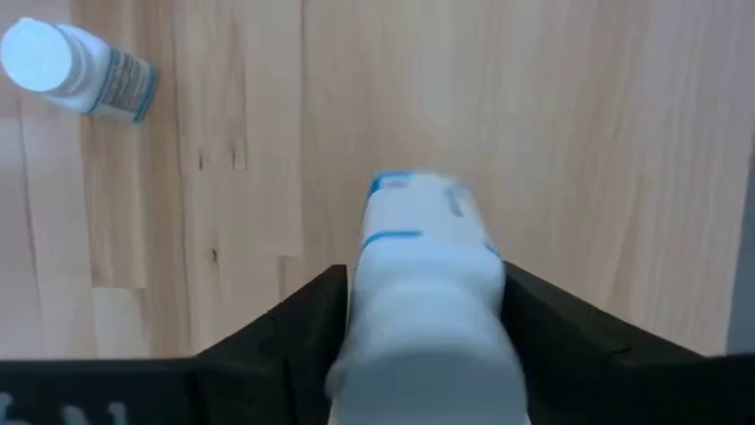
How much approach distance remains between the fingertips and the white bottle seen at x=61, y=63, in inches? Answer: about 5.2 in
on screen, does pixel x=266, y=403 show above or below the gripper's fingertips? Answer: below
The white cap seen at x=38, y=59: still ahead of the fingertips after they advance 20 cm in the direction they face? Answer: nope
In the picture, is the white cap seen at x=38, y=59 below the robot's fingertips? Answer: nope
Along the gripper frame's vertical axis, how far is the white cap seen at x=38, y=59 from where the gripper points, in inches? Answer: 2.4 in up
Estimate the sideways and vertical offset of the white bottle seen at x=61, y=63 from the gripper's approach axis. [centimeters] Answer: 18.9 cm to the left, 6.0 cm up
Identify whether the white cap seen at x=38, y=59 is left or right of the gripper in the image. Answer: left
